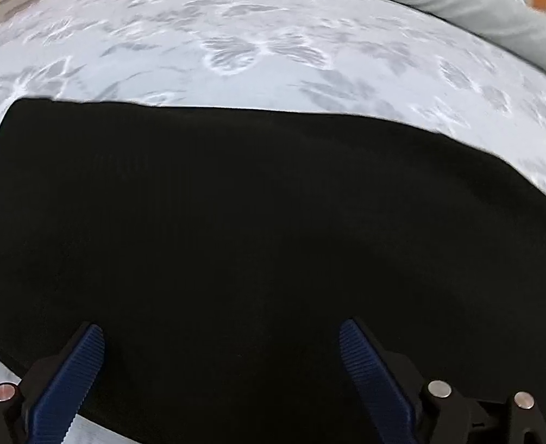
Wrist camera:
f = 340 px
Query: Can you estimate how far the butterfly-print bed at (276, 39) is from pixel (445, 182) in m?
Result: 0.267 metres.
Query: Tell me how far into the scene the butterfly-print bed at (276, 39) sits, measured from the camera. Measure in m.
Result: 0.357 metres.
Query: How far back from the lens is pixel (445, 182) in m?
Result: 0.201 metres.
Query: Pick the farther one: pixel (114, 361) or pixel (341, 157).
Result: Pixel (341, 157).
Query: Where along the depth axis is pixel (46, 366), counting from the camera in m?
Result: 0.073 metres.
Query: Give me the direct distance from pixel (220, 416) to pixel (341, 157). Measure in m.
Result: 0.155 metres.
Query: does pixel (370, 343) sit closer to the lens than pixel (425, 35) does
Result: Yes.
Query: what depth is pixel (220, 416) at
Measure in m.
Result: 0.115 metres.
